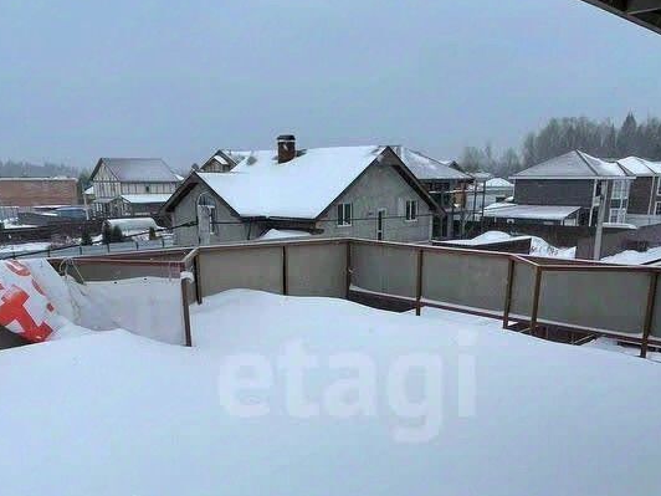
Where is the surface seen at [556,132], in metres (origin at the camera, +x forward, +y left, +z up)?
(48.17, -22.65, 11.49)

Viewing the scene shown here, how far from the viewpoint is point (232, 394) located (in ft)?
12.1

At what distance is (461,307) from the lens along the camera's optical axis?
5.80 m

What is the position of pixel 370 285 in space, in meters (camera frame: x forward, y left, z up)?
(6.72, -0.58, -0.50)

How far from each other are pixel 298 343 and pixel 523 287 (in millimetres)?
2502

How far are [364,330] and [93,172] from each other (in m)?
34.9

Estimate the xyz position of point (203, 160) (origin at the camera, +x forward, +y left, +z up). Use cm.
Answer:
(2414, 603, 421)

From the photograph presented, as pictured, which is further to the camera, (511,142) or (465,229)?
(511,142)

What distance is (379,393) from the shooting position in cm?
364

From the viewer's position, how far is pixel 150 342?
4.68m

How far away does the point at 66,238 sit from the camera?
70.2ft

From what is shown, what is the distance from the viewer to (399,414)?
3.34 m

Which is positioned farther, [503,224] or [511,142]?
[511,142]

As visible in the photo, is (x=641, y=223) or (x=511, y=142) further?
(x=511, y=142)

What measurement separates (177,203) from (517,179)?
1636 cm

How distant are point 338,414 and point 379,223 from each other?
42.7 ft

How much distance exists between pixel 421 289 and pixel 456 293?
450mm

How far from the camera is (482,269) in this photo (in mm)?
5600

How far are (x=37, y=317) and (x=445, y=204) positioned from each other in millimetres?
18542

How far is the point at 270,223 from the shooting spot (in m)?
15.0

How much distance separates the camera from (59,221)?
87.7 feet
